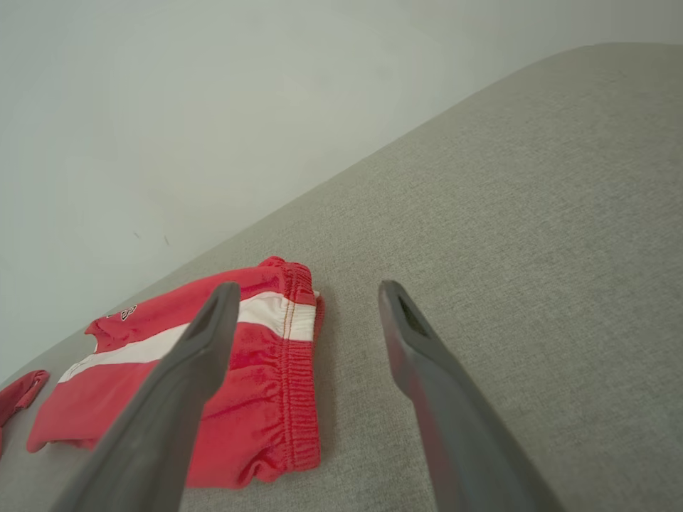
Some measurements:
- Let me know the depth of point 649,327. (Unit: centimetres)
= 14.6
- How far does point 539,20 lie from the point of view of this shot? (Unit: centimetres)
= 47.0
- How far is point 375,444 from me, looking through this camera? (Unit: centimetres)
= 16.4
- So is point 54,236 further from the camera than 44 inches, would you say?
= no
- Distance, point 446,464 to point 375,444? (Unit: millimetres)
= 112
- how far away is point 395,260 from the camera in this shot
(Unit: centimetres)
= 24.2
